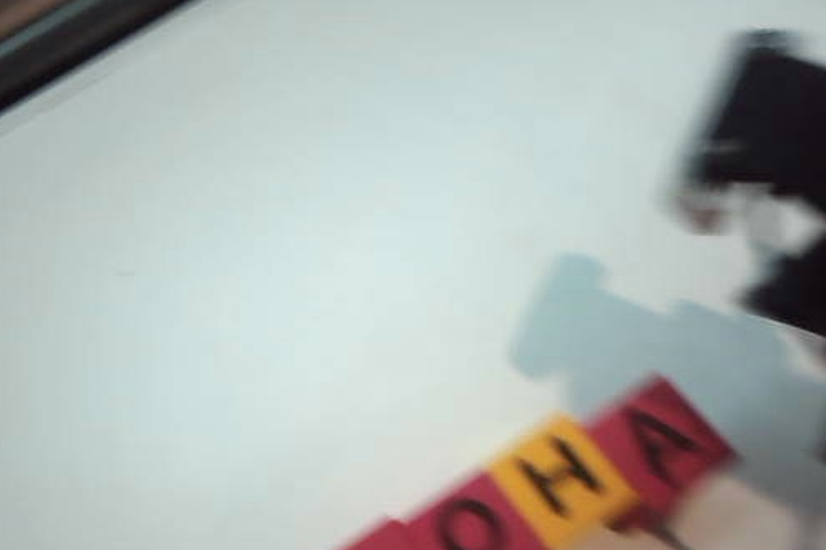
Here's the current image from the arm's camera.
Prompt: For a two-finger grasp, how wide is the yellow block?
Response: 5.0 cm

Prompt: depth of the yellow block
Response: 36.2 cm

